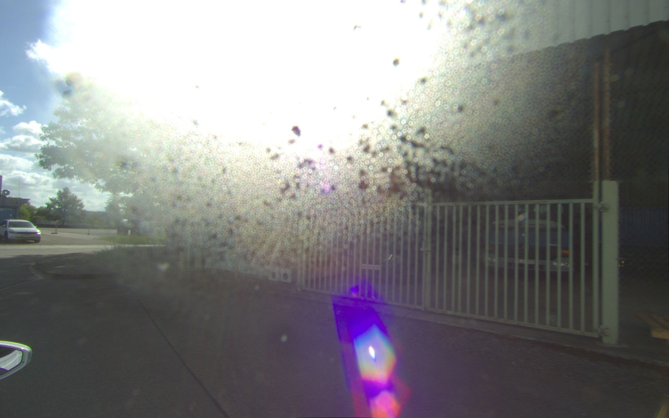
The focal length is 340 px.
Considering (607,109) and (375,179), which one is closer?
(607,109)

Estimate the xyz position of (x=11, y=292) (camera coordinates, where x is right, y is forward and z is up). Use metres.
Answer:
(-6.65, 7.03, -1.53)

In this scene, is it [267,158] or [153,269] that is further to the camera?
[267,158]

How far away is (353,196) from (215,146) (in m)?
8.75

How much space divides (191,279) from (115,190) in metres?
10.2

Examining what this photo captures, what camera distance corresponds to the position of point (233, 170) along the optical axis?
1201cm

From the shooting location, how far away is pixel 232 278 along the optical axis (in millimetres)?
8827

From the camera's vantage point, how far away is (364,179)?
19.2 metres

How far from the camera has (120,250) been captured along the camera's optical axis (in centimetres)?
1336

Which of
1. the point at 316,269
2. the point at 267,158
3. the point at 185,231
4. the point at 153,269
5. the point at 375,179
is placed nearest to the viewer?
the point at 316,269

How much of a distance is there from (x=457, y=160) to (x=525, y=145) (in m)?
3.14

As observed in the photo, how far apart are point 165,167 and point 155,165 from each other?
38.2 inches

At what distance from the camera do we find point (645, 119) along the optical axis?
33.4ft

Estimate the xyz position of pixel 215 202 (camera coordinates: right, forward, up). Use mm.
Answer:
(-3988, 11385, 418)

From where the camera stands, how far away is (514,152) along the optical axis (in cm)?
1405

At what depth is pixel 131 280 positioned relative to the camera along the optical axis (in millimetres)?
8627

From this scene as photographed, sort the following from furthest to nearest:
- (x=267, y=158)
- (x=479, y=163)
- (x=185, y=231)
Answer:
(x=479, y=163) → (x=267, y=158) → (x=185, y=231)

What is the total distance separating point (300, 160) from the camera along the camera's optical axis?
48.1 feet

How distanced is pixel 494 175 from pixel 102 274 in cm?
1716

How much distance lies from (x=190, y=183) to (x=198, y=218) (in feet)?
3.72

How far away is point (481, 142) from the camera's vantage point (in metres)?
13.3

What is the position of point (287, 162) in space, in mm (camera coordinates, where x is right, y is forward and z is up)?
(-1971, 14125, 2105)

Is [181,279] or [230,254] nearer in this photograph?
[181,279]
